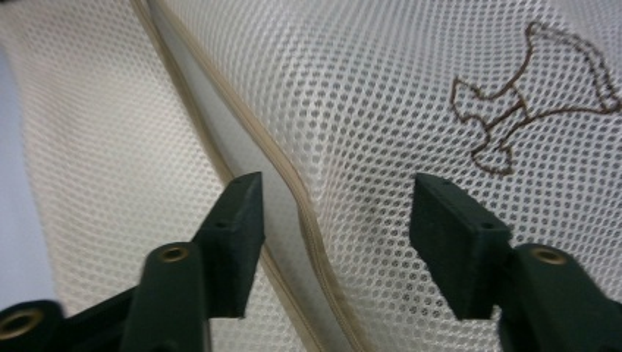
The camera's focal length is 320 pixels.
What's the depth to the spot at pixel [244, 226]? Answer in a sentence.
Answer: The spot at pixel [244, 226] sits 0.078 meters from the camera.
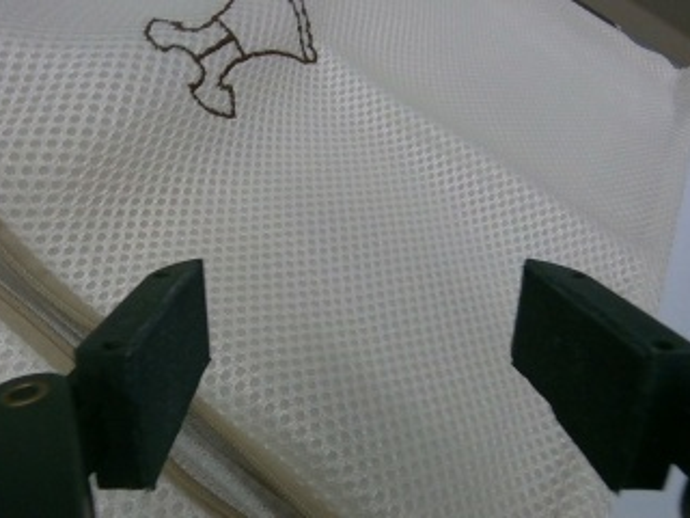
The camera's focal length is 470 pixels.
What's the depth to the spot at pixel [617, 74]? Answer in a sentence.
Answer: The spot at pixel [617, 74] sits 0.306 meters from the camera.
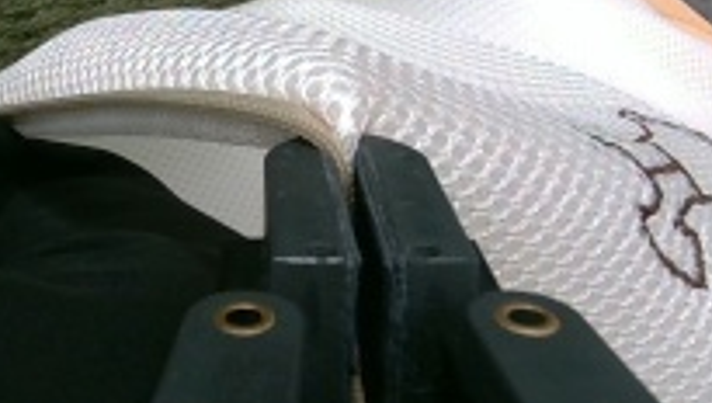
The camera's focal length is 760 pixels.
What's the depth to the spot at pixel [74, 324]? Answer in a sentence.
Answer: The spot at pixel [74, 324] sits 0.105 meters from the camera.
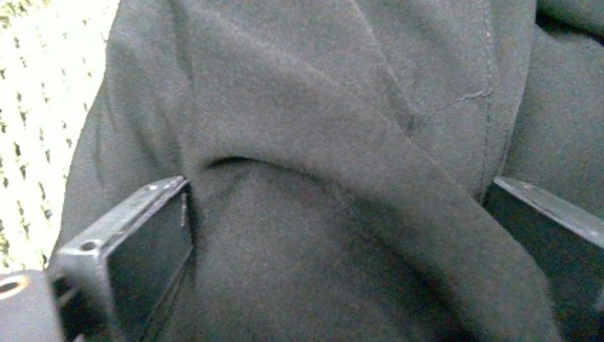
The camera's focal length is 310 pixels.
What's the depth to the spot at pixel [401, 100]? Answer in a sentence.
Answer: The spot at pixel [401, 100] sits 0.102 meters from the camera.
